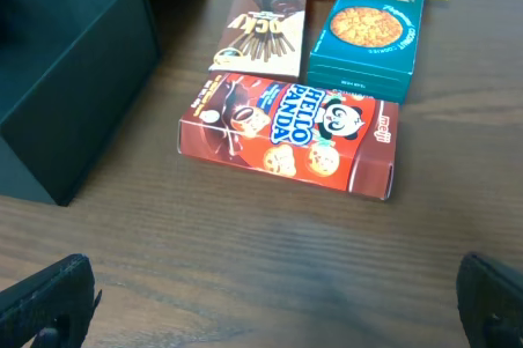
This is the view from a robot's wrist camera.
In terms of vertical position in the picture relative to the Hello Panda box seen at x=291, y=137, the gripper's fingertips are further down.
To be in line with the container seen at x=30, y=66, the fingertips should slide 23.6 centimeters to the left.
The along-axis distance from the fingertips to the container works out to 29.0 centimeters.
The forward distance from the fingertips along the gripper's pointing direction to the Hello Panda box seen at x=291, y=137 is 15.2 centimeters.
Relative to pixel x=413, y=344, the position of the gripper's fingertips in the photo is higher.
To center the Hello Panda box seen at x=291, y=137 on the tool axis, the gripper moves 1.3 centimeters to the right and 2.5 centimeters down.
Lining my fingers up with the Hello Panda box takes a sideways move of 1.3 centimeters to the right.
